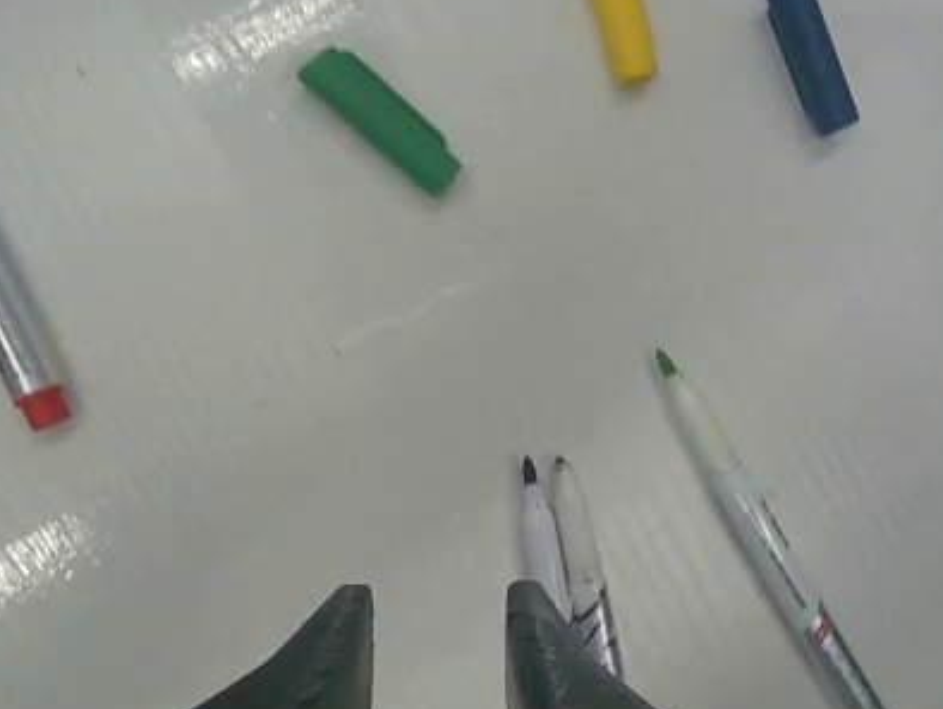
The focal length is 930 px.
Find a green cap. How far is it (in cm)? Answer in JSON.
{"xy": [338, 75], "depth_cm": 21.1}
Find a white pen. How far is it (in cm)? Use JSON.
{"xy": [578, 537], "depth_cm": 23.3}
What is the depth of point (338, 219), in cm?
22.0
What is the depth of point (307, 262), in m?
0.219
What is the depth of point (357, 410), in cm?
22.2
